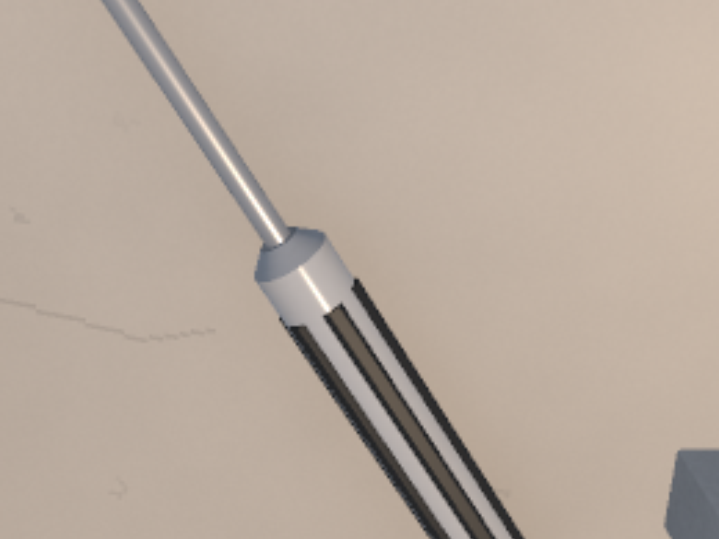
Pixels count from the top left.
The distance from the camera to the spot at (388, 382) is 120 mm.
The distance from the camera to the screwdriver at pixel (311, 288) is 114 mm.
The distance from the camera to the spot at (89, 181) is 118 mm.
The distance from the camera to the spot at (405, 136) is 118 mm.
The distance from the camera to the spot at (92, 435) is 135 mm.
